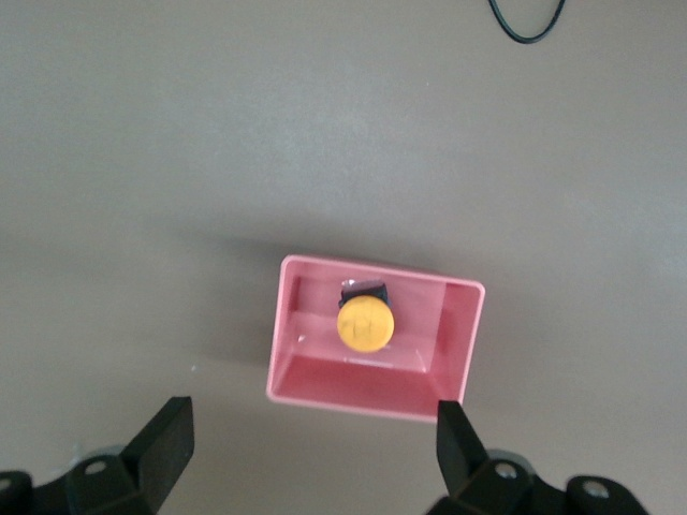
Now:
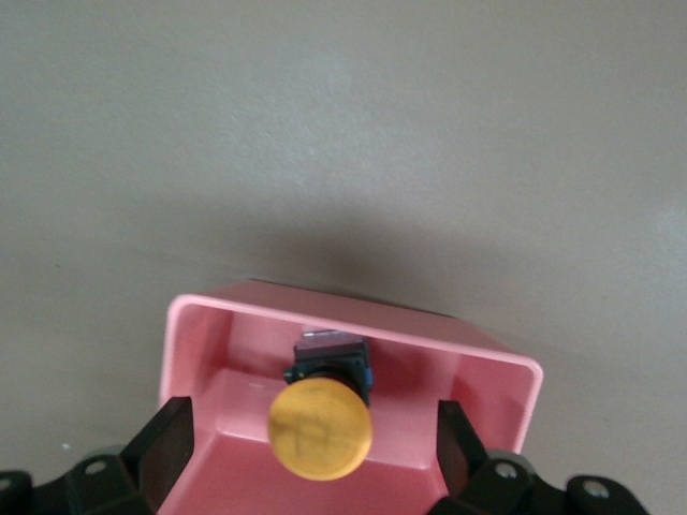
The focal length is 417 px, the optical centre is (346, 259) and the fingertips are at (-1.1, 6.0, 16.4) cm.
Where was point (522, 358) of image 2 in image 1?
[473, 282]
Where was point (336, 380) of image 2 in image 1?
[372, 297]
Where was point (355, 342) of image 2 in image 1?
[379, 286]
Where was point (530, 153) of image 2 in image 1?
[481, 166]
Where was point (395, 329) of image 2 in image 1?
[405, 271]
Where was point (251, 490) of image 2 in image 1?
[319, 379]
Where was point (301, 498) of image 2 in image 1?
[347, 385]
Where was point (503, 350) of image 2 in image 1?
[462, 279]
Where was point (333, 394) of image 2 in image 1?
[372, 302]
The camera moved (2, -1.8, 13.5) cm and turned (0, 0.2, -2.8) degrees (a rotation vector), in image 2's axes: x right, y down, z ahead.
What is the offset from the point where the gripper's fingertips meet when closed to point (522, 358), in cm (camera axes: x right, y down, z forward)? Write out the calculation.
Match in image 1: (473, 282)
Lens distortion: small
Corrected for the turn = (473, 282) rotated by (0, -0.2, 2.8) degrees = (470, 288)
Parallax in y = 288 - 358 = -70 px
Pixels from centre = 288 - 259 = 29 px
Depth = (focal length * move down - pixels from centre * move ahead) / parallax = (417 * (-1.8) - 29 * 13.5) / (-70) = (-750.6 - 391.5) / (-70) = -1142.1 / (-70) = 16.3 cm
Right of the camera = (x - centre x) * depth / focal length = (522 - 346) * 16.3 / 417 = 6.9 cm
Down from the camera = (y - centre y) * depth / focal length = (358 - 259) * 16.3 / 417 = 3.9 cm
From the fingertips = (right, down, depth) - fingertips = (6.9, 3.9, 16.3) - (-1.1, 6.0, 16.4) = (8.0, -2.1, -0.1) cm
Between the fingers? no
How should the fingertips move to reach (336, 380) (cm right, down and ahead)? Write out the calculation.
Match in image 1: (372, 297)
Lens distortion: small
Corrected for the turn = (372, 297) rotated by (0, -0.2, 2.8) degrees = (369, 298)
Parallax in y = 298 - 380 = -82 px
Pixels from centre = 298 - 259 = 39 px
Depth = (focal length * move down - pixels from centre * move ahead) / parallax = (417 * (-1.8) - 39 * 13.5) / (-82) = (-750.6 - 526.5) / (-82) = -1277.1 / (-82) = 15.6 cm
Right of the camera = (x - centre x) * depth / focal length = (336 - 346) * 15.6 / 417 = -0.4 cm
Down from the camera = (y - centre y) * depth / focal length = (380 - 259) * 15.6 / 417 = 4.5 cm
From the fingertips = (right, down, depth) - fingertips = (-0.4, 4.5, 15.6) - (-1.1, 6.0, 16.4) = (0.7, -1.5, -0.8) cm
Between the fingers? maybe
